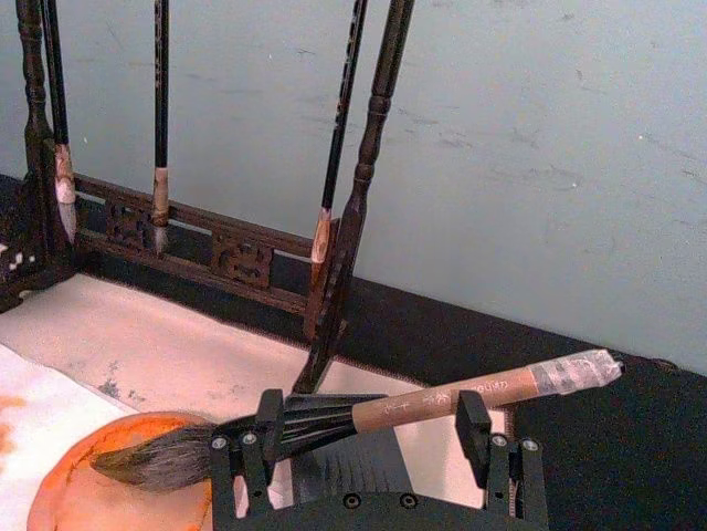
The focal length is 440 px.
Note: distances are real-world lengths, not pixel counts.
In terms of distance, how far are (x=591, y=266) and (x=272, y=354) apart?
0.322 meters

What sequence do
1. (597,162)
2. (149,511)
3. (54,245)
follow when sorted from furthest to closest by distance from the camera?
(597,162)
(54,245)
(149,511)

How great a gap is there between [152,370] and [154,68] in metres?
0.342

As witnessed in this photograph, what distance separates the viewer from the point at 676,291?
0.420m

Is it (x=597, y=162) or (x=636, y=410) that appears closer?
(x=636, y=410)

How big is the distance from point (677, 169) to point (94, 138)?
0.626 m

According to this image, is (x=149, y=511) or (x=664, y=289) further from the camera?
(x=664, y=289)

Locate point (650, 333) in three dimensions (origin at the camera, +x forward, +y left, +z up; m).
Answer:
(0.443, -0.307, -0.070)

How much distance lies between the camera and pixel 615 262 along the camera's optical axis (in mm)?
424

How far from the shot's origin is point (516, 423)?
1.084 ft

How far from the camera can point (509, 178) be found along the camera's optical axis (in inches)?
16.52

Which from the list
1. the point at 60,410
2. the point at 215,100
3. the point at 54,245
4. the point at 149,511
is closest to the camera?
the point at 149,511

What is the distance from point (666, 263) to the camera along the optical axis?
0.412 meters

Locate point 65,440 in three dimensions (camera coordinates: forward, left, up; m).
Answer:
(0.248, 0.164, -0.101)

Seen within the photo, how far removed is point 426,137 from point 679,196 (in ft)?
0.764

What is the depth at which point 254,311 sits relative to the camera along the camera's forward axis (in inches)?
15.61

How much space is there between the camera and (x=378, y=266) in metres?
0.496

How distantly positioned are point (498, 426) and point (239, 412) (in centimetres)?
18.9

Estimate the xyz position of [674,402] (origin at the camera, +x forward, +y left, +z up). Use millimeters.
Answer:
(383, -288, -121)

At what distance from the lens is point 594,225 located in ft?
1.363

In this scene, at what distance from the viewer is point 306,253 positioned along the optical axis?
29.7 centimetres

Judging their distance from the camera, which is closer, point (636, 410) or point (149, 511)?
point (149, 511)

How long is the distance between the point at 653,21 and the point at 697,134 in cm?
10.1
